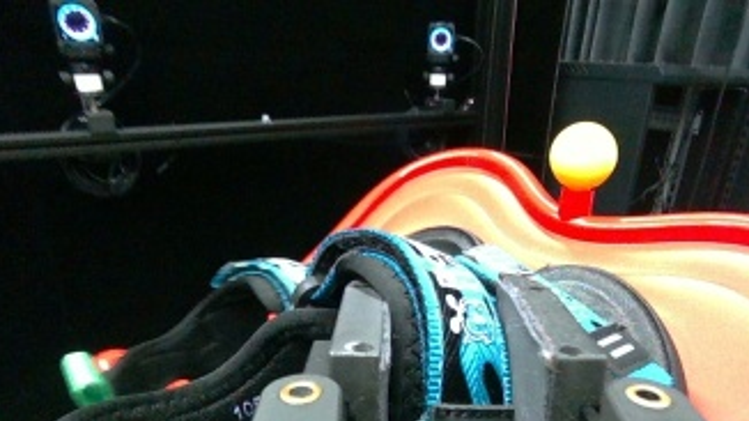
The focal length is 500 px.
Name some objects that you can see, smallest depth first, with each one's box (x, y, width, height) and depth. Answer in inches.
yellow ball: [549, 122, 69, 69]; 9.7 in
motion capture camera: [427, 23, 28, 41]; 55.1 in

